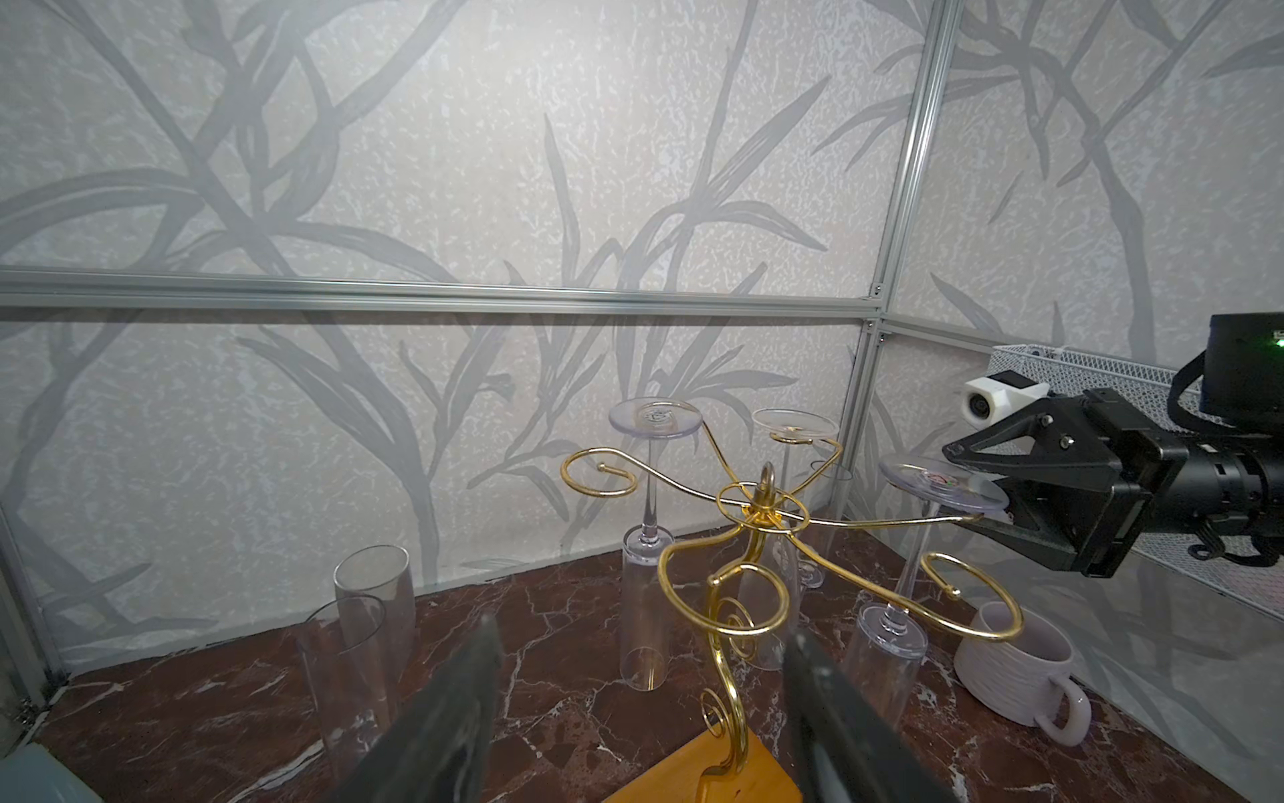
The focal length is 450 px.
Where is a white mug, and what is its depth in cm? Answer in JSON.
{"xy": [1014, 661], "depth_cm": 50.9}
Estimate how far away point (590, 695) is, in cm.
51.0
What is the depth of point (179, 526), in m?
0.518
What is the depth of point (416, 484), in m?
0.623
